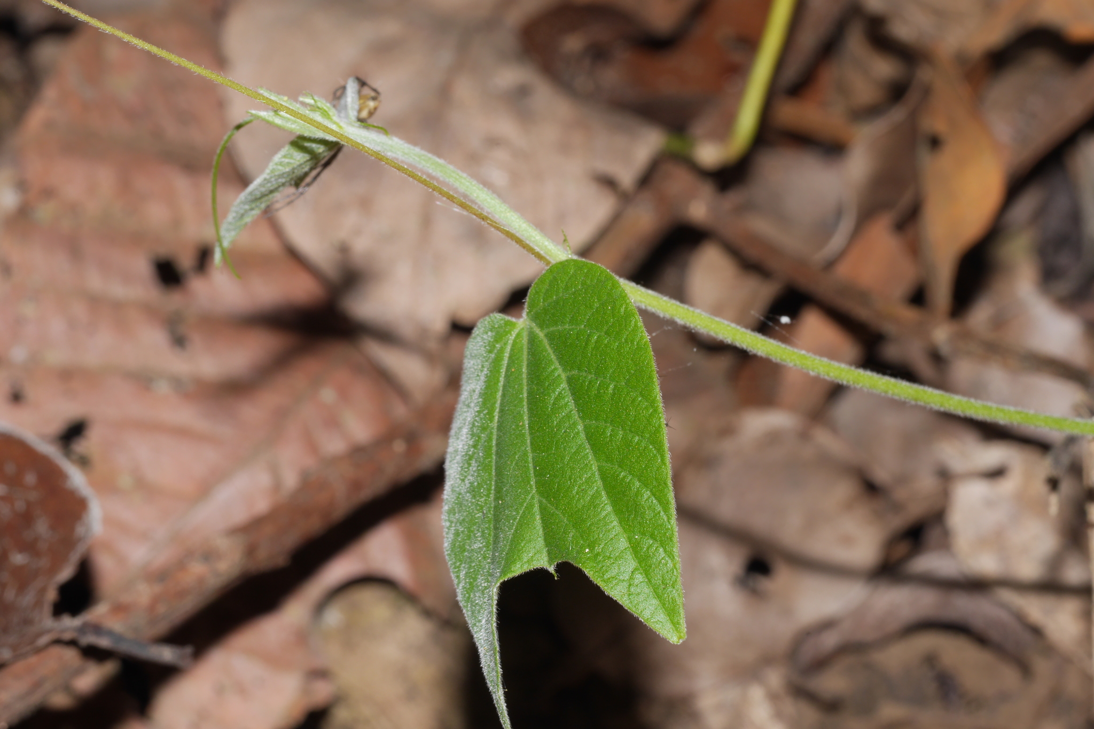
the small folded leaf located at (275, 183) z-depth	14.5 cm.
